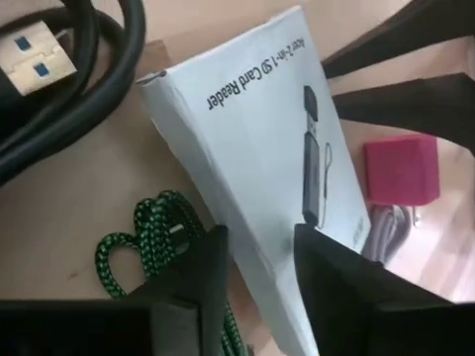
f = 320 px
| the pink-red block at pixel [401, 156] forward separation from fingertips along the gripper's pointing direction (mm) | 67 |
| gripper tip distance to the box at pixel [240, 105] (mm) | 44 |
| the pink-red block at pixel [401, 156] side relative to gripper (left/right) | right |
